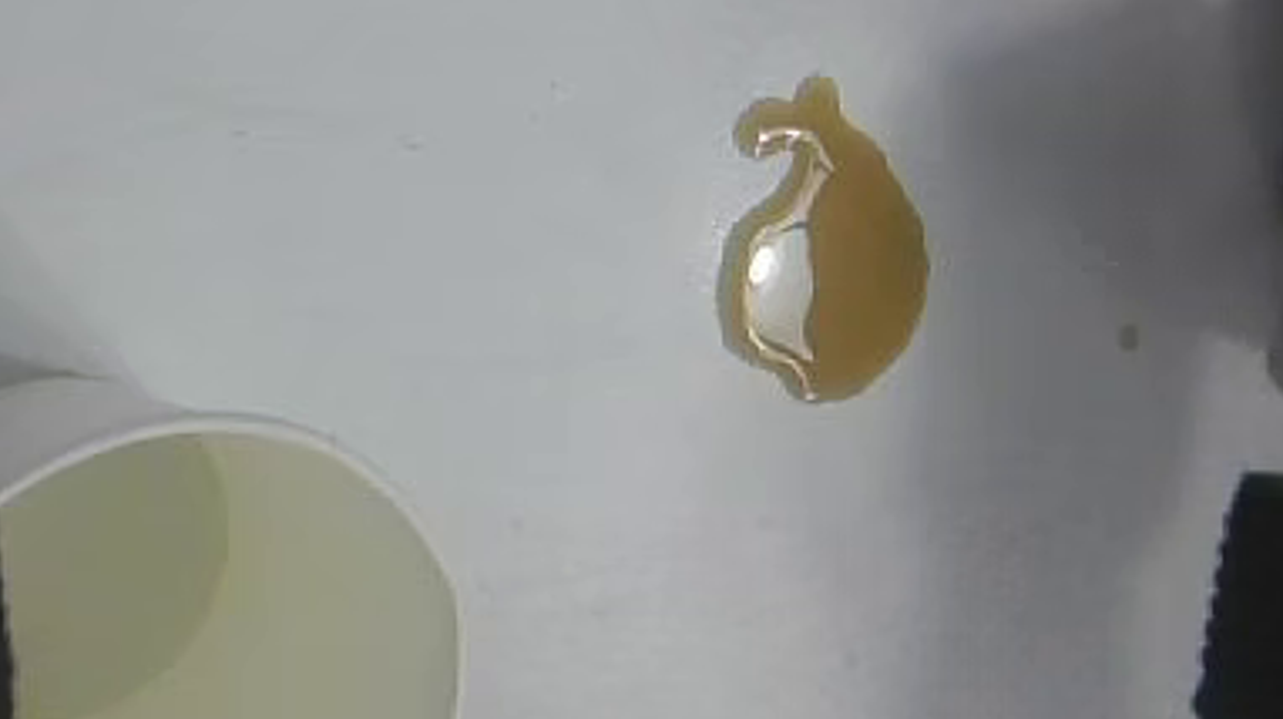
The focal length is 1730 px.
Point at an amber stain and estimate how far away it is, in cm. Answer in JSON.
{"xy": [841, 213], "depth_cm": 31.9}
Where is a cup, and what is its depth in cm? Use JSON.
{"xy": [226, 599], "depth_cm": 25.9}
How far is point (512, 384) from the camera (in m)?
0.291
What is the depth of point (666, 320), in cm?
30.4
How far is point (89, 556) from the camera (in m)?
0.255
